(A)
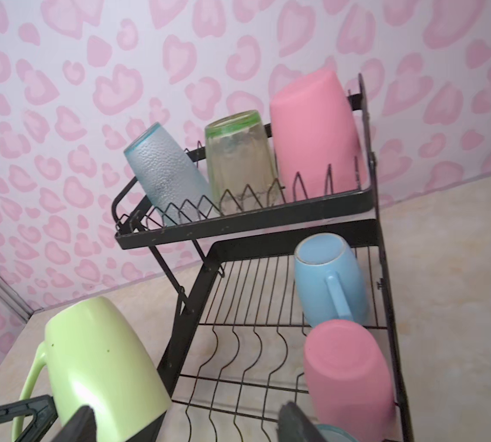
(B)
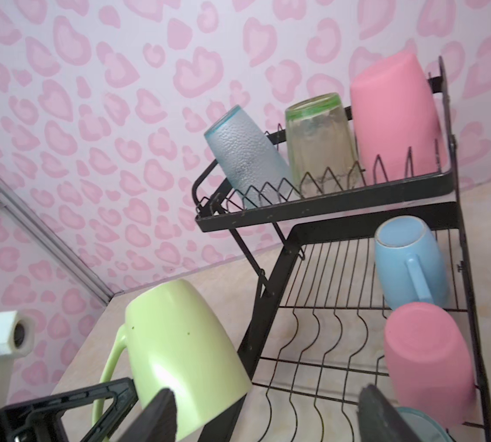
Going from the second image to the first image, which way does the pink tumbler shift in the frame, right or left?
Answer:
left
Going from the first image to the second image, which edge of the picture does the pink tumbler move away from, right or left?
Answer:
left
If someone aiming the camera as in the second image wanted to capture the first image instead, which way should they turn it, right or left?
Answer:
right
